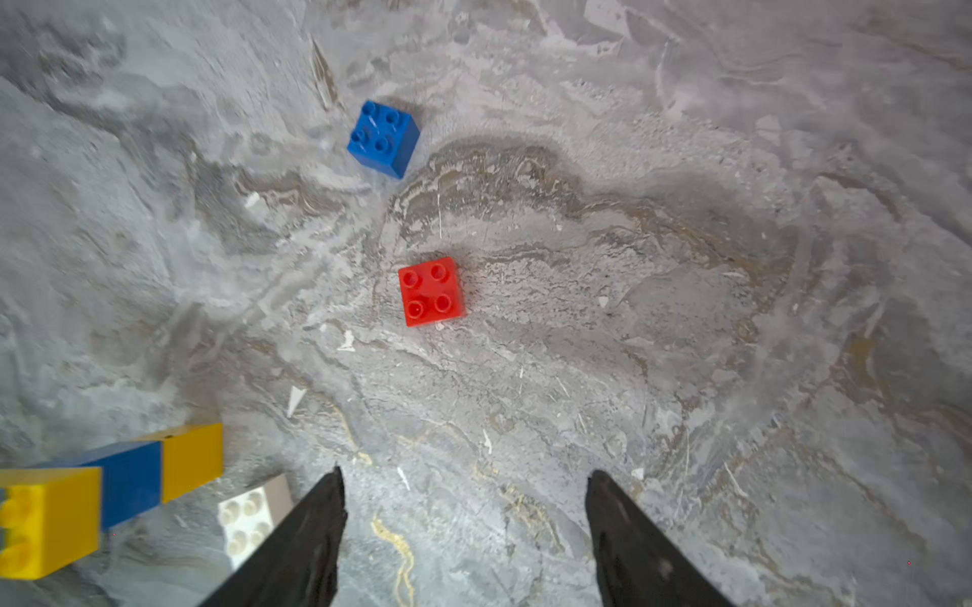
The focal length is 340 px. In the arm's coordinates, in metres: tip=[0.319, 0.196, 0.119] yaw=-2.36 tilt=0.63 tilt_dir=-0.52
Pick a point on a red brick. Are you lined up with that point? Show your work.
Red brick: at (431, 291)
Spot straight below the gripper: (503, 420)
Error right in the image ≈ -0.038 m
Error up in the image ≈ 0.068 m
Image right, in the arm's axes = (cos(yaw), sin(yaw)) = (cos(-2.36), sin(-2.36)) = (-0.710, -0.704)
Image up, in the arm's axes = (-sin(yaw), cos(yaw)) = (0.704, -0.710)
Move = error right · image right + error up · image up = -0.038 · (-0.710, -0.704) + 0.068 · (0.704, -0.710) = (0.075, -0.022) m
New position = tip + move = (0.319, 0.196) + (0.075, -0.022) = (0.394, 0.174) m
Distance to move = √(0.075² + (-0.022)²) = 0.078 m
Lined up (within 0.02 m)? 0.078 ≥ 0.02, so no
